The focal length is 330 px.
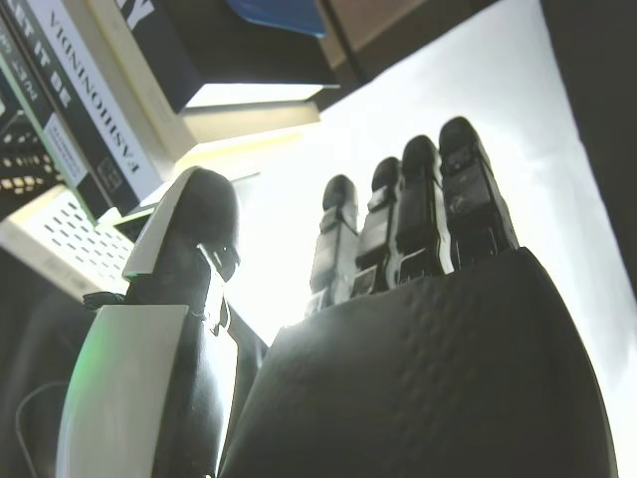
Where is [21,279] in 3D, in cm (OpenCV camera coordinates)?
(-80.0, 6.3, 80.4)

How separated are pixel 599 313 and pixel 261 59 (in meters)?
0.480

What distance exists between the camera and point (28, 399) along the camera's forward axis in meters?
0.772

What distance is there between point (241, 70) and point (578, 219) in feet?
1.298

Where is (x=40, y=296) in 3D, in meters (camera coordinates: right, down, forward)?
(-0.765, 0.107, 0.820)

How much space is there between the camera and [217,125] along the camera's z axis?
0.702 ft

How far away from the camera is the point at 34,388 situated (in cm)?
78.4

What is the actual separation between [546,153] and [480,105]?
3.70 inches

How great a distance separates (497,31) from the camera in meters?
0.346

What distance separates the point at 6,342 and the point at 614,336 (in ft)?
3.987

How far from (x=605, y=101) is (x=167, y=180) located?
16.57 inches

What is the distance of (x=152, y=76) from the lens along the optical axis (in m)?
0.189

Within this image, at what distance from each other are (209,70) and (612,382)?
1.936 ft

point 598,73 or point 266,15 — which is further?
point 598,73

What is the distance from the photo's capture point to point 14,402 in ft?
2.478

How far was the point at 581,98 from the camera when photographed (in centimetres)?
34.1

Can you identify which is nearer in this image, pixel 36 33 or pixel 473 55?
pixel 36 33

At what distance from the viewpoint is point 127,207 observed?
23.5cm

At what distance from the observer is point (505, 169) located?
0.396 metres

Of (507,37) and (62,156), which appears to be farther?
(507,37)

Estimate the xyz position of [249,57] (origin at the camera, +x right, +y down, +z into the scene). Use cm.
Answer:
(-5.8, -12.4, 20.7)
